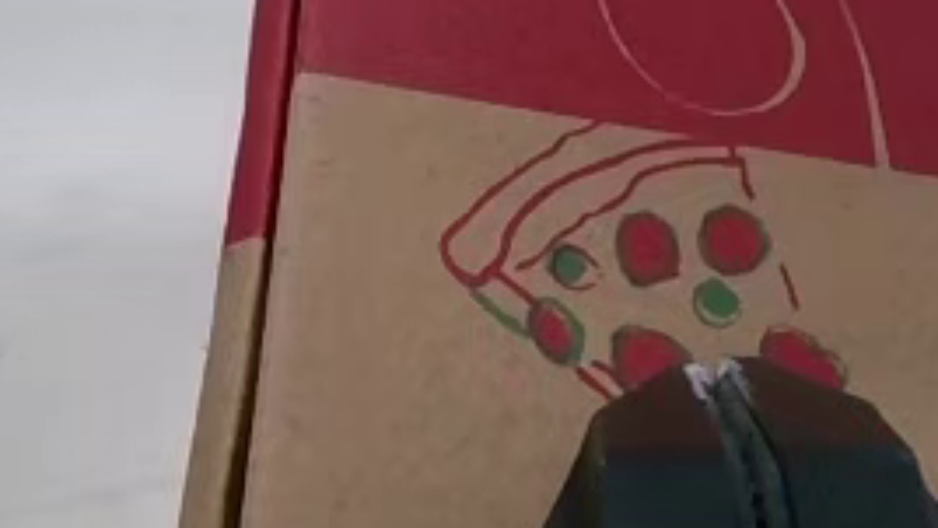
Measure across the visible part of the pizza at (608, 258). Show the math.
True size ≈ 2.9 cm
Edge pixels: (446, 266), (775, 250)
Size in the image = sqrt((775 - 446)^2 + (266 - 250)^2) = 329 px
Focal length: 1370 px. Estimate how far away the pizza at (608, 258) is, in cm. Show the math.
Depth = focal length * true size / size in the image = 1370 * 2.9 / 329 = 12.1 cm
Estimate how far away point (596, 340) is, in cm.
10.9
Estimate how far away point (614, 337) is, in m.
0.11
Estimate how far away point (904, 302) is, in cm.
11.9
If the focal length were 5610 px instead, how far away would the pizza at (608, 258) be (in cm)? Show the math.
Depth = focal length * true size / size in the image = 5610 * 2.9 / 329 = 49.4 cm
